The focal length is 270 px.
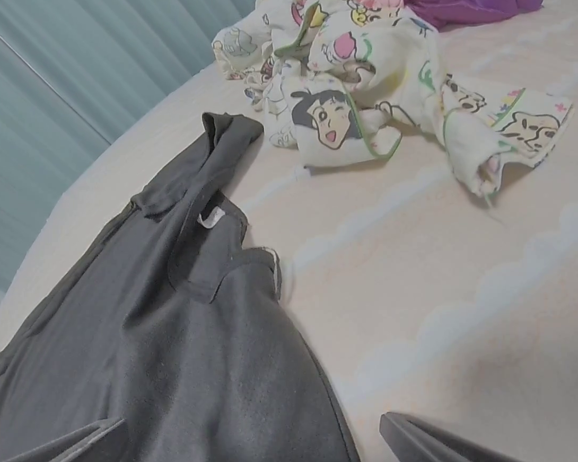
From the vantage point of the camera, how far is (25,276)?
1.776ft

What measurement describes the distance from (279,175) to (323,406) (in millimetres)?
172

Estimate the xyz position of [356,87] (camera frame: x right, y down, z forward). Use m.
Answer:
(0.048, -0.100, 0.186)

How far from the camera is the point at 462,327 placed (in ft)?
0.310

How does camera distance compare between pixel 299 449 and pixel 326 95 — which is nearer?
pixel 299 449

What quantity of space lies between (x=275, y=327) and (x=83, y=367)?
183 mm

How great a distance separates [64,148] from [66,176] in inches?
7.34

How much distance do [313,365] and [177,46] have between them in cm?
164.8

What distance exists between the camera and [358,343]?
0.108 metres

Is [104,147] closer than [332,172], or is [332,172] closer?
[332,172]

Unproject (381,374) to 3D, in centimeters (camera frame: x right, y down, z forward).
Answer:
(3.7, 5.3, 9.5)

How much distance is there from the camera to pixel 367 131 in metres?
0.190

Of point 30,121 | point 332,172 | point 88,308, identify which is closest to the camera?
point 332,172

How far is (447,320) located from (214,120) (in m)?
0.263

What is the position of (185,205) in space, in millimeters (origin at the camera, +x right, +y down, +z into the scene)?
(-80, -22, 208)

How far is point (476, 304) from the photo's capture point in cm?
9.8

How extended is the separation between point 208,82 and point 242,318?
0.768 metres

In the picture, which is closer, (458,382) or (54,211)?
(458,382)

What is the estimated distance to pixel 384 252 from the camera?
0.134 meters

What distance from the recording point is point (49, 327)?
0.830 ft

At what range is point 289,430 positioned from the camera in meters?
0.083

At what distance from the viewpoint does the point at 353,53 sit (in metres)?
0.171

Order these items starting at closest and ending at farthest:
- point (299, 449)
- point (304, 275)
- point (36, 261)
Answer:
1. point (299, 449)
2. point (304, 275)
3. point (36, 261)
